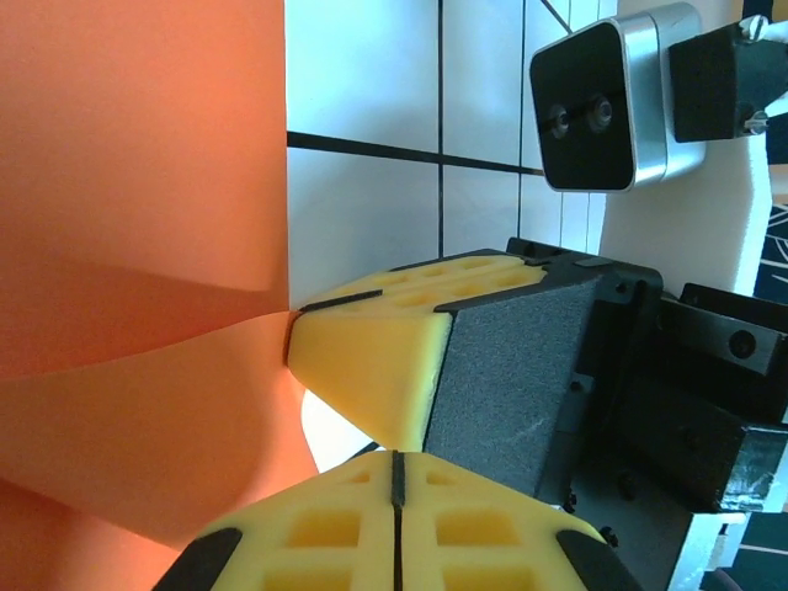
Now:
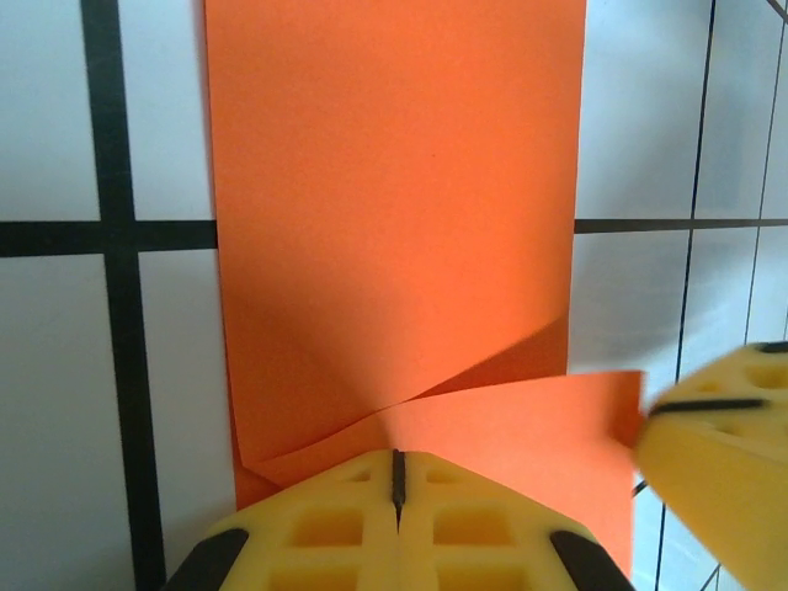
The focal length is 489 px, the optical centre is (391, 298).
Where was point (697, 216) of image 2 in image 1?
[444, 152]
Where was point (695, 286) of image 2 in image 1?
[452, 221]
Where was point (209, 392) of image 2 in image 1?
out of view
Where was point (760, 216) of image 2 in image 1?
[520, 163]
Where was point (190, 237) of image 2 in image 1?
out of view
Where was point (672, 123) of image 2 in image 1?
[403, 50]
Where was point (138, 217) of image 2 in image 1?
out of view
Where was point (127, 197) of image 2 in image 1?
out of view
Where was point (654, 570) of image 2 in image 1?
hidden
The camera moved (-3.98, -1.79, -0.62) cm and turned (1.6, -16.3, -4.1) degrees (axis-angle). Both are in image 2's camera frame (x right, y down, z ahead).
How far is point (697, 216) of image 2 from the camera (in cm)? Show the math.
In image 1: (444, 152)
Lens distortion: small
With the camera's turn undone = (444, 152) rotated by (-1.6, 16.3, 4.1) degrees = (603, 166)
Disparity in x = 603 - 697 = -94 px
Pixels from centre = 603 - 391 = 212 px
Depth = (focal length * move right - pixels from centre * move ahead) / disparity = (489 * (-3.98) - 212 * (-0.62)) / (-94) = (-1946.22 - (-131.44)) / (-94) = -1814.78 / (-94) = 19.3 cm
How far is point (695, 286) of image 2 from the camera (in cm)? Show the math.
In image 1: (452, 221)
Lens distortion: small
With the camera's turn undone = (452, 221) rotated by (-1.6, 16.3, 4.1) degrees = (608, 239)
Disparity in x = 608 - 695 = -87 px
Pixels from centre = 608 - 391 = 217 px
Depth = (focal length * move right - pixels from centre * move ahead) / disparity = (489 * (-3.98) - 217 * (-0.62)) / (-87) = (-1946.22 - (-134.54)) / (-87) = -1811.68 / (-87) = 20.8 cm
